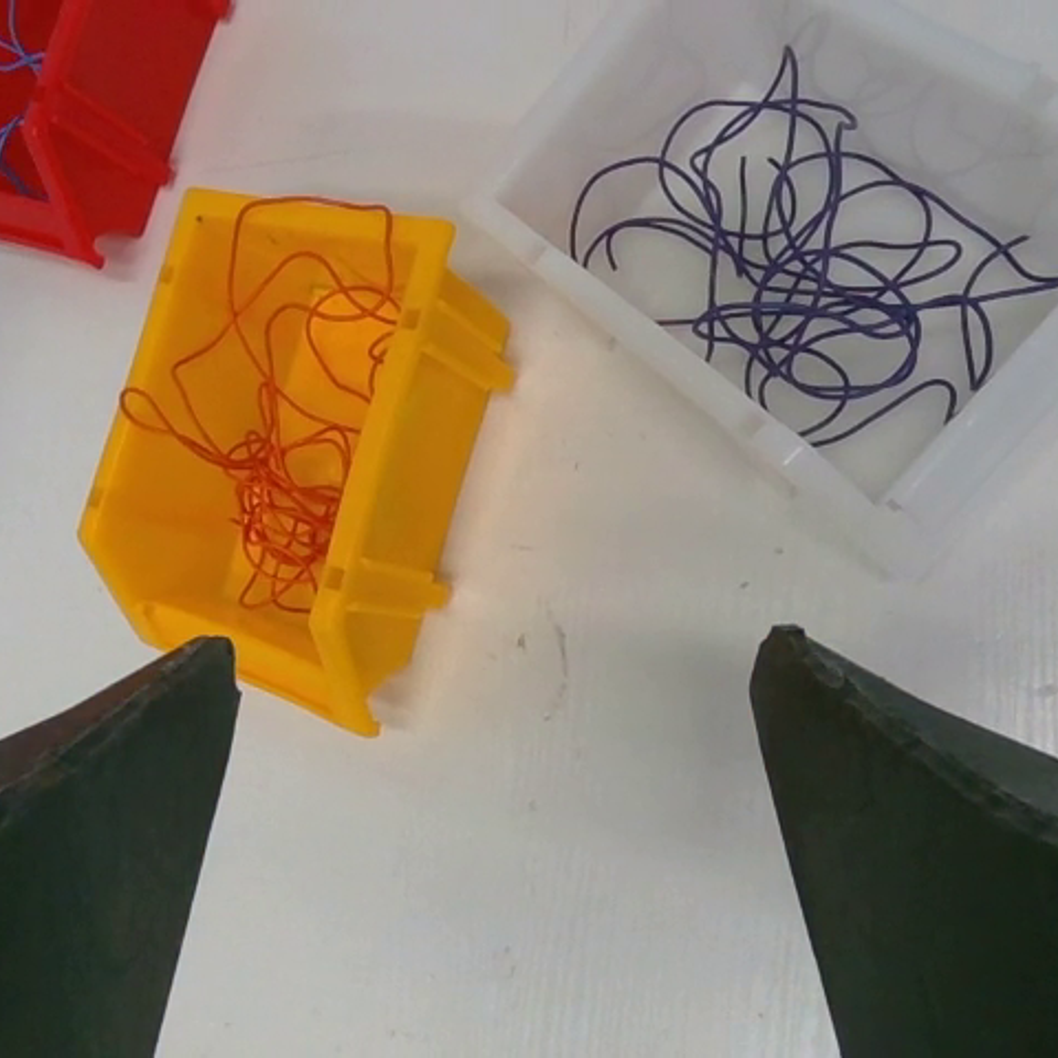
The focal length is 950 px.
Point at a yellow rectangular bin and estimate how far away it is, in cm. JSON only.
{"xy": [400, 384], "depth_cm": 31.0}
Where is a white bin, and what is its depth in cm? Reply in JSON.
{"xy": [997, 137], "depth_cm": 26.2}
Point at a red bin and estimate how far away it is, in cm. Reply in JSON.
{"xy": [56, 186], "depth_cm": 42.0}
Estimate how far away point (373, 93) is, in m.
0.431
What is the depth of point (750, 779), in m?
0.321
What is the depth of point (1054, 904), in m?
0.068
